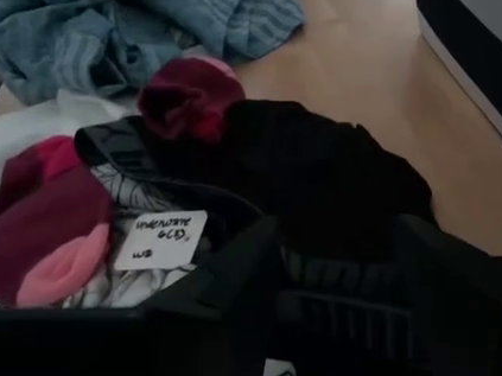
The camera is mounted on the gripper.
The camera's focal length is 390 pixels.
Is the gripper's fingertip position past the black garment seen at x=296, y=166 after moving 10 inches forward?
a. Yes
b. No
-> a
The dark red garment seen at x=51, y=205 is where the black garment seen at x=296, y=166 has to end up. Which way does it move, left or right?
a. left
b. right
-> a
